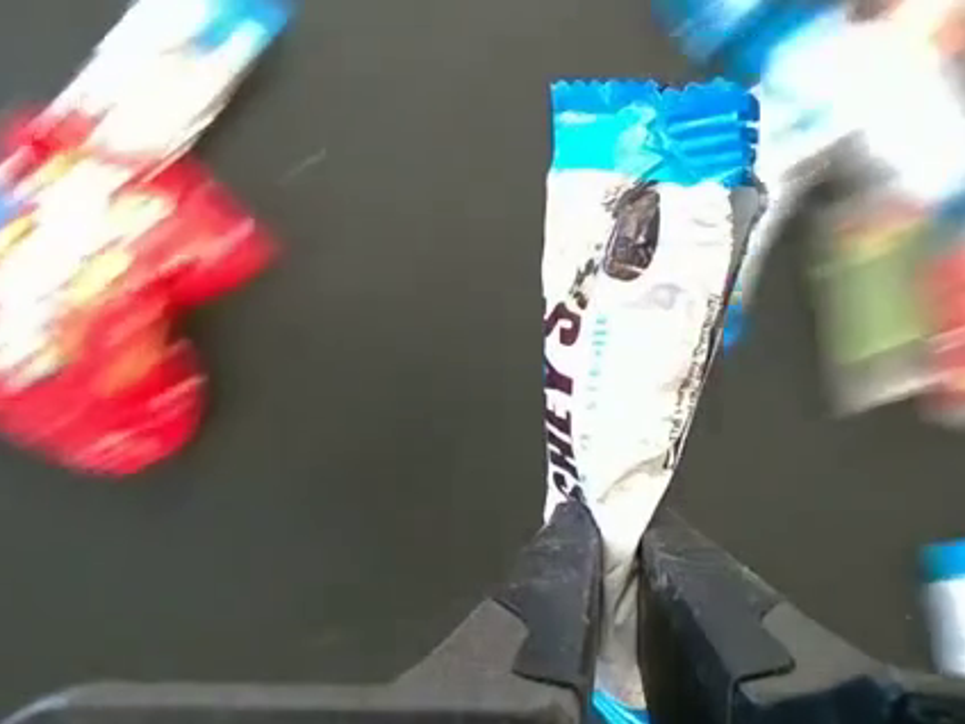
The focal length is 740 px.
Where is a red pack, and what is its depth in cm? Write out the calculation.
Position in the image: (53, 356)
Edges: (25, 444), (146, 179)
Apparent size = √((146 − 25)² + (444 − 179)²) = 291 px
Physical size ≈ 7.4 cm
Distance from the camera = focal length × physical size ÷ apparent size = 740 × 7.4 ÷ 291 = 18.8 cm
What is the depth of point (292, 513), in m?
0.205
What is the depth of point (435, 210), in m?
0.217
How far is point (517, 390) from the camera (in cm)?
22.0
